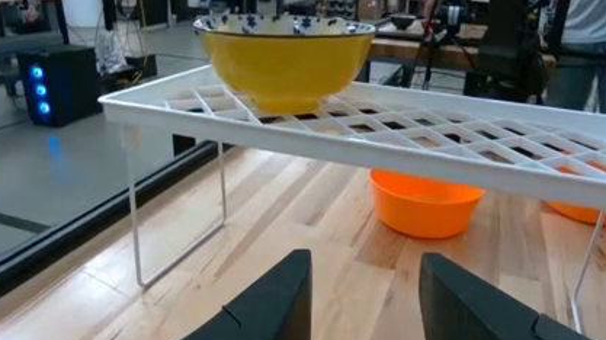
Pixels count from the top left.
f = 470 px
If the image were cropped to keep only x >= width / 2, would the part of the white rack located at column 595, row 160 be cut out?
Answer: No.
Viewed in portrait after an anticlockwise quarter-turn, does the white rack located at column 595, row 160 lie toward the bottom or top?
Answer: Top.
